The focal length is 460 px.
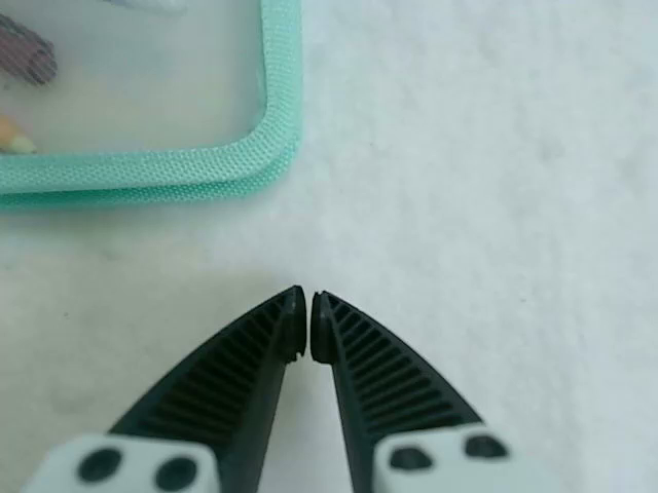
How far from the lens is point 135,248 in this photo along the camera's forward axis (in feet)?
0.559

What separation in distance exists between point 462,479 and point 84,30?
0.651 feet

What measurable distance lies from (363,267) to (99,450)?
107mm

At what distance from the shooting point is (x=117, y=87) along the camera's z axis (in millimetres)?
175

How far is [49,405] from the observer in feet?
0.534

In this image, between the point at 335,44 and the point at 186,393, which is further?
the point at 335,44

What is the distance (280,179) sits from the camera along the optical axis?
172 millimetres

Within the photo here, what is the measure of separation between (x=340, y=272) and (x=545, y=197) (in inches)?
3.02

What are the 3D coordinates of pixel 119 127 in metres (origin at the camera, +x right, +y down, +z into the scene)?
(-0.080, -0.043, 0.169)

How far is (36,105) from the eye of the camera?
17.5 centimetres

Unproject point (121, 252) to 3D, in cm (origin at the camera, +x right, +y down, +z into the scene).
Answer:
(-8.0, 0.2, 17.0)

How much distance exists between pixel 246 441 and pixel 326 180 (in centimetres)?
10.7

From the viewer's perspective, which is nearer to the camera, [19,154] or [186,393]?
[186,393]

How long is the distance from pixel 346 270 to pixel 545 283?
7.0 centimetres

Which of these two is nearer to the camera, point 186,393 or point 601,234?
point 186,393

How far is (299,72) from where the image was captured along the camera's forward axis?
0.169 m

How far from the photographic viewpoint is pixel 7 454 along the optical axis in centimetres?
15.9

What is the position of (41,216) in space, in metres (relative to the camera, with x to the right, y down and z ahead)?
(-0.112, -0.011, 0.174)

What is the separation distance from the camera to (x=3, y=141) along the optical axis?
161 millimetres

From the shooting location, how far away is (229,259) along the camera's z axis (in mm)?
168

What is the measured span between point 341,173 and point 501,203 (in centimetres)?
5.8
